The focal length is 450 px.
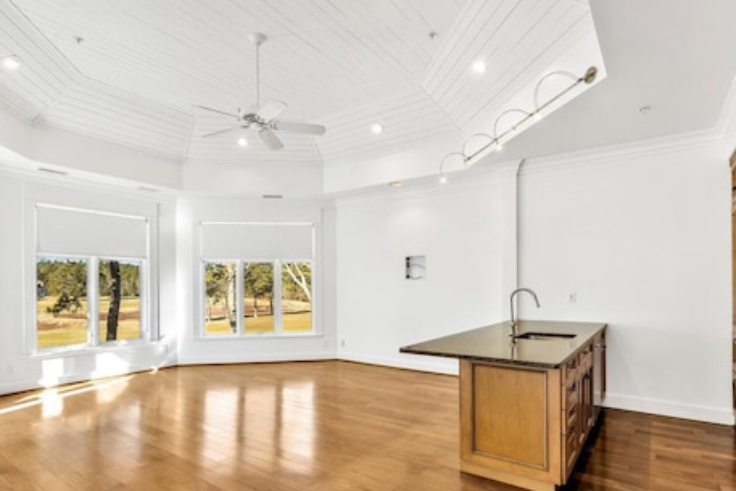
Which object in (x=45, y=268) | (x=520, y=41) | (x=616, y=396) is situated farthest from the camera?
(x=45, y=268)

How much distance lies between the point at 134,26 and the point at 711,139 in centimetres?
545

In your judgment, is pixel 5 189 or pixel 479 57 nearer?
pixel 479 57

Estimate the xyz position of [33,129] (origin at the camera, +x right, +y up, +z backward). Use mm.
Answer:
(-3954, 1353, -5096)

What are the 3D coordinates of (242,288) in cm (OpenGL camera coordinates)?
(-219, -77, -752)

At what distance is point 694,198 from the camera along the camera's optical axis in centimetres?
469

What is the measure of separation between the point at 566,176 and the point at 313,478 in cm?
432

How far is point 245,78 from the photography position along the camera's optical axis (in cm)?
489

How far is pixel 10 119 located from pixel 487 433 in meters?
5.66

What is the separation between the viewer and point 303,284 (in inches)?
306

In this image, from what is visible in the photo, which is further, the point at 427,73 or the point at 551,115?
the point at 427,73

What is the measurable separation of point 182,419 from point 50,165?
356 cm

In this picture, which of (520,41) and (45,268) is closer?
(520,41)

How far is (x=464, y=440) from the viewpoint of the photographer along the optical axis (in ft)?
10.4

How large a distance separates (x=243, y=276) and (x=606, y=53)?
606 centimetres

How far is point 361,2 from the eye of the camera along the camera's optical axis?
12.2ft

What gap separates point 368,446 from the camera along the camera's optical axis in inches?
144

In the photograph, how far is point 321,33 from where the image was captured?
4133 millimetres

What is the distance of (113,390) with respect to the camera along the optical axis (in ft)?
18.1

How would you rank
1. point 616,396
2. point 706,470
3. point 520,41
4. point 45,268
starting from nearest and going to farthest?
1. point 706,470
2. point 520,41
3. point 616,396
4. point 45,268

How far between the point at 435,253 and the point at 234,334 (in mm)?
3643

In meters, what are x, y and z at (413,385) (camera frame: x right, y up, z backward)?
(0.58, -1.88, -5.87)

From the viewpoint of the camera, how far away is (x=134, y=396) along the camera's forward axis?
205 inches
